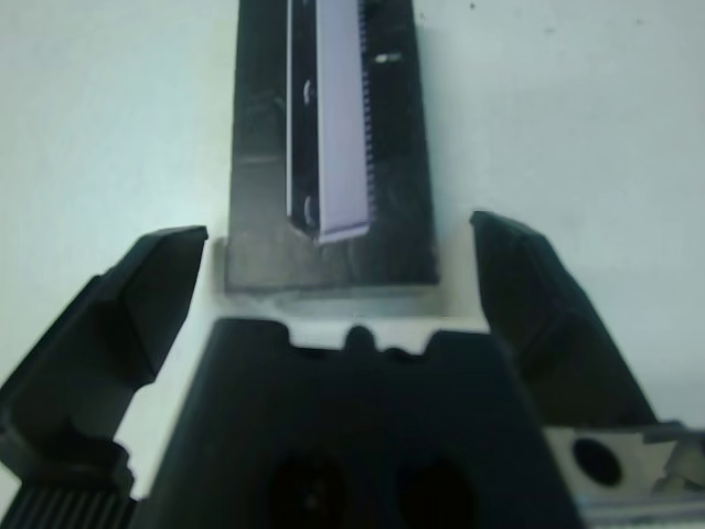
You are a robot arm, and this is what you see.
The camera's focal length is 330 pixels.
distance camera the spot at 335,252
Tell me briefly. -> Close to 11.0 centimetres.
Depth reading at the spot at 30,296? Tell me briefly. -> About 13.6 centimetres from the camera.
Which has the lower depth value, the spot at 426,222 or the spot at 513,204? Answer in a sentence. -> Pretty sure it's the spot at 426,222.
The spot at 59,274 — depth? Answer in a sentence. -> The spot at 59,274 sits about 13.7 centimetres away.
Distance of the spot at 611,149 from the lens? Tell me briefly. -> Around 13.9 centimetres.
